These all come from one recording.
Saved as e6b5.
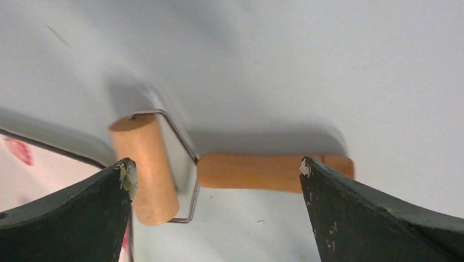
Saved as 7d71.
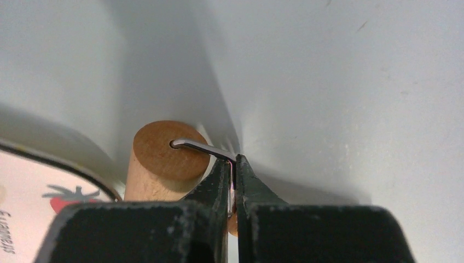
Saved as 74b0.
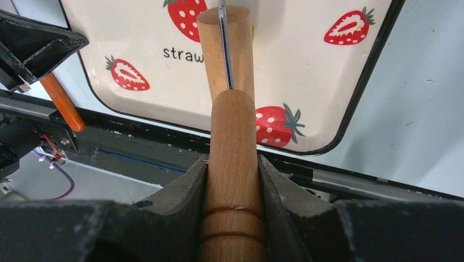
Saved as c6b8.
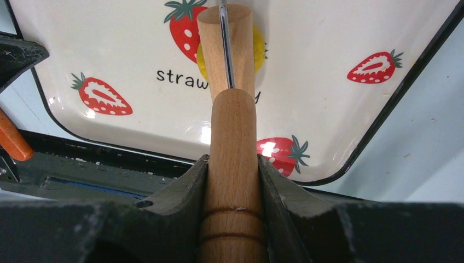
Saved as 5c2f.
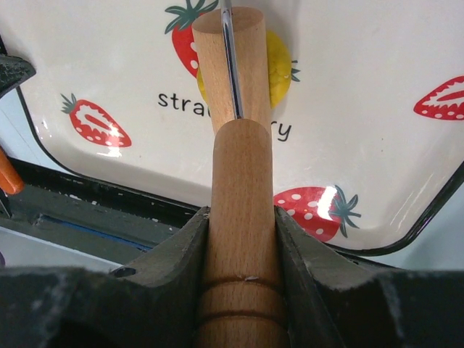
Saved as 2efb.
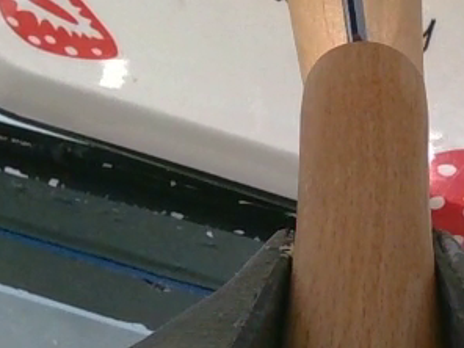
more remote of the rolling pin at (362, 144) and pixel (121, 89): pixel (121, 89)
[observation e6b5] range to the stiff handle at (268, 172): 21.2 centimeters
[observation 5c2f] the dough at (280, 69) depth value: 19.7 centimeters
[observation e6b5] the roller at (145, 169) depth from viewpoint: 23.2 centimeters
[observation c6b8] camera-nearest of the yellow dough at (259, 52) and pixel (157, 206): pixel (157, 206)
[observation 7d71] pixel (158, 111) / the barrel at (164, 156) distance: 2.7 centimeters
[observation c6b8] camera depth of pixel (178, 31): 20.6 centimeters
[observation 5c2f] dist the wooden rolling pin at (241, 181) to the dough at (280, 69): 10.4 centimeters
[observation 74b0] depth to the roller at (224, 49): 15.5 centimeters
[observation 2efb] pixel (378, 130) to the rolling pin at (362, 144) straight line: 0.5 centimeters
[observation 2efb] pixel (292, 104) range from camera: 29.9 centimeters
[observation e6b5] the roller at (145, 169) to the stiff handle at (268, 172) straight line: 9.8 centimeters
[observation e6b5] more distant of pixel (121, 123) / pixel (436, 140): pixel (121, 123)
